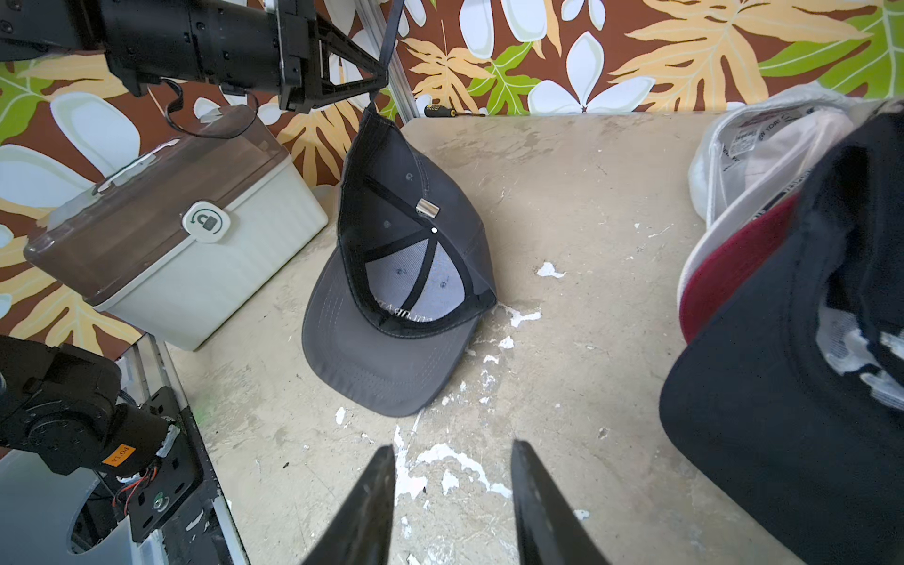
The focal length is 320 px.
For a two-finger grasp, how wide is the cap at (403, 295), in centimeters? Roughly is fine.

approximately 18 cm

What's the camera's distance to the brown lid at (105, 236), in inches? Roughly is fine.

approximately 16 in

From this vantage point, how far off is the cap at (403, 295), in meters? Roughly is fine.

approximately 0.36 m

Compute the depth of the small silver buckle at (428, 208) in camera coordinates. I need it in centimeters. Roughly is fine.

approximately 33 cm

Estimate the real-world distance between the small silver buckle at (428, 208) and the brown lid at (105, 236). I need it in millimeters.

approximately 418 mm

